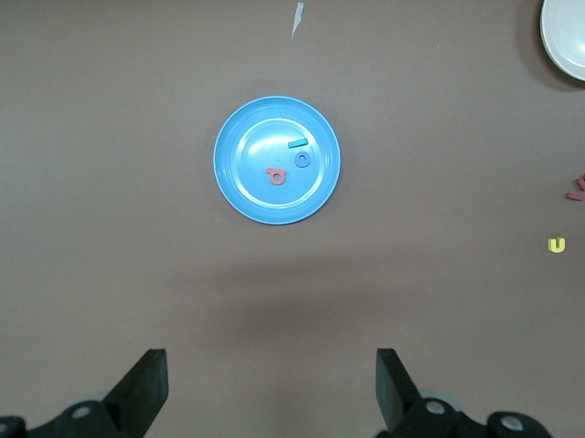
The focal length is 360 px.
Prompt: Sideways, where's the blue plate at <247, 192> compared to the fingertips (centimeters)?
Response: left 6.8

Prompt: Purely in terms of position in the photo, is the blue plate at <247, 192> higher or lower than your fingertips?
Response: higher

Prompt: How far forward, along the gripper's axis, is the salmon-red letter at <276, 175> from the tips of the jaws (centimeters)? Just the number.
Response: 41.7

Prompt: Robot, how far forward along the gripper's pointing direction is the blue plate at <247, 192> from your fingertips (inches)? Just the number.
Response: 16.4

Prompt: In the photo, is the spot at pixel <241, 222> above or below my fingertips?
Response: above

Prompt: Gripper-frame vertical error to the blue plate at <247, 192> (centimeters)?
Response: up 7.6

